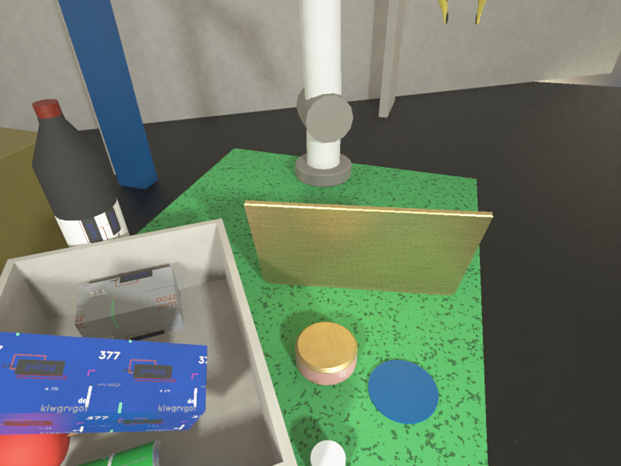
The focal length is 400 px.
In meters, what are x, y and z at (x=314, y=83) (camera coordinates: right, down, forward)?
(0.009, -0.318, 0.846)

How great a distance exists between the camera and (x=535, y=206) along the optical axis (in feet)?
7.20

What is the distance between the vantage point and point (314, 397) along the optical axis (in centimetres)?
51.2

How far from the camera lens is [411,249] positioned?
22.35 inches

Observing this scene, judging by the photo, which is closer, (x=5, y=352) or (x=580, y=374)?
(x=5, y=352)

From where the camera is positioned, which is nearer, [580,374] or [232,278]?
[232,278]

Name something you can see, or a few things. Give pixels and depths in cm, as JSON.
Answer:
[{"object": "box", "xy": [130, 307], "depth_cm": 55.1}, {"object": "laptop", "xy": [365, 245], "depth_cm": 57.2}, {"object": "coaster", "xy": [403, 391], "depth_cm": 51.3}, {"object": "bottle", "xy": [74, 179], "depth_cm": 54.1}]

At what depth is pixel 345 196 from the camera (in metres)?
0.92

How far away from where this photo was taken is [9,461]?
34.5cm

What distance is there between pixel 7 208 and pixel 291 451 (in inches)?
58.93

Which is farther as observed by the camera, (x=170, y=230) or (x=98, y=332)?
(x=170, y=230)

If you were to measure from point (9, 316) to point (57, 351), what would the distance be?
23.2 cm

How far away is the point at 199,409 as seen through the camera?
0.37m

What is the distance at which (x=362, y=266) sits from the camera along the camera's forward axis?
61.4 centimetres

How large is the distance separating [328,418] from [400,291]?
25.1 cm

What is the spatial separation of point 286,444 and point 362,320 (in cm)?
29.3

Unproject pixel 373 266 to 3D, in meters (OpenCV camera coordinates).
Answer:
(0.097, 0.052, 0.612)

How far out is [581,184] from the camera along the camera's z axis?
239.5 centimetres
